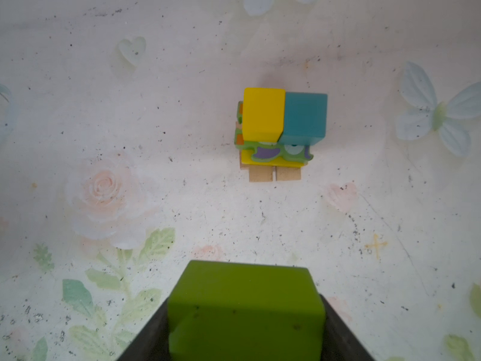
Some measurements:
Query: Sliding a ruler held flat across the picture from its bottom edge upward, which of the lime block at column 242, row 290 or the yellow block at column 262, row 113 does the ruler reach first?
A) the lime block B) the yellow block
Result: A
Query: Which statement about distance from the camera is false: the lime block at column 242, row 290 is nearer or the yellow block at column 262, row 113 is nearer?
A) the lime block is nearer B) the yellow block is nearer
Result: B
